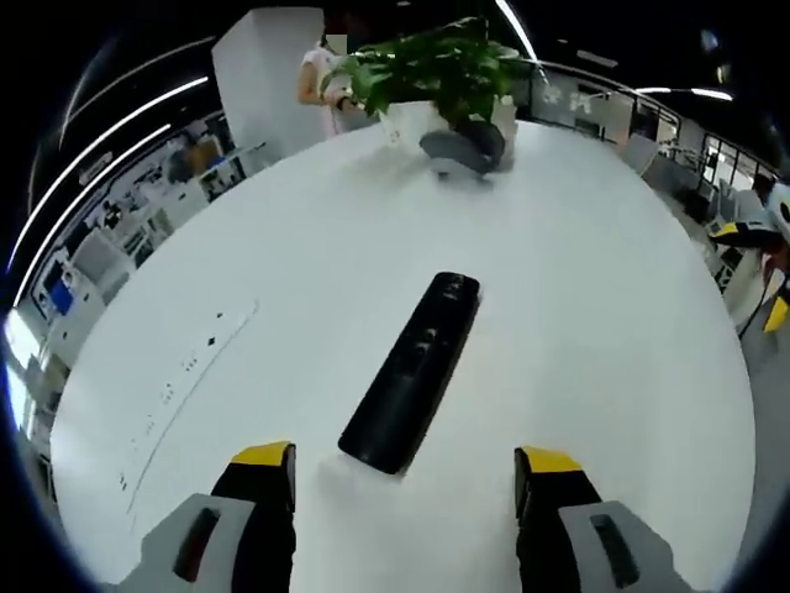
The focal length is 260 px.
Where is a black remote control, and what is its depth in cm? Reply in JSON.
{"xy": [383, 435], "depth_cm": 12.5}
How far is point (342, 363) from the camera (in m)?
0.18
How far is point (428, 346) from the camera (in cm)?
15.7
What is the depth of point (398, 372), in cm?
14.7
